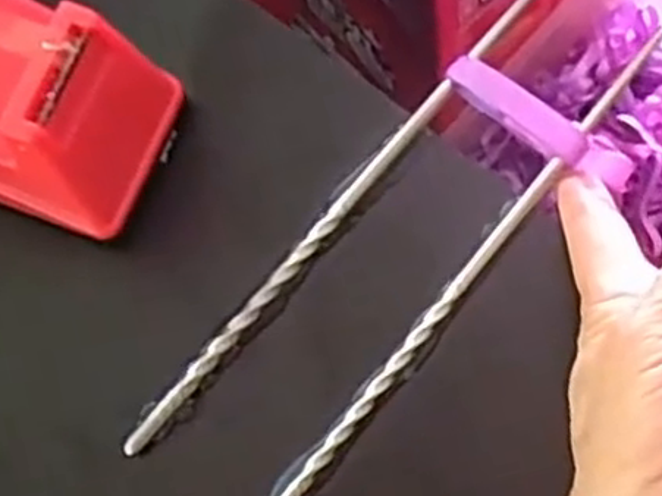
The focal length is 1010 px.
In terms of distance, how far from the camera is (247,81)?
37.5cm

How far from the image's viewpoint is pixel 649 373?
0.824ft

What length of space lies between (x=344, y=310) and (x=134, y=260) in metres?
0.078

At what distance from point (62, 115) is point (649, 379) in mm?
183

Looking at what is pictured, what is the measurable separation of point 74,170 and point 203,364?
0.237 ft

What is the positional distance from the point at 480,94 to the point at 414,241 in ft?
0.183

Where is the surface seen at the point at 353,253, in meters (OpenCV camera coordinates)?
(0.008, 0.002, 0.342)

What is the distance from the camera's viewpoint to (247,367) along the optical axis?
1.092 ft

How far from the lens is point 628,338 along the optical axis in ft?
0.855

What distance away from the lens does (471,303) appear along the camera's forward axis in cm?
32.8

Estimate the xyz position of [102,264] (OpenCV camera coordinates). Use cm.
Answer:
(-7.8, 0.6, 35.8)

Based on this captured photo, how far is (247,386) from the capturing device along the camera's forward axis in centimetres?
33.0

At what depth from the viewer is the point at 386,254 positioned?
34.1cm

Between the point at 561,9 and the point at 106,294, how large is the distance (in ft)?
1.720

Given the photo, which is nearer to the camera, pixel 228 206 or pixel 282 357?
pixel 282 357

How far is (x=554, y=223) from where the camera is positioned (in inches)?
13.05

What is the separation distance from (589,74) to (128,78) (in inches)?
20.34

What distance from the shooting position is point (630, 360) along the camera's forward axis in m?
0.257

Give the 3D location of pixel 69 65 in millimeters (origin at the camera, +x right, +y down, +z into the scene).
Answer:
(-74, -52, 302)
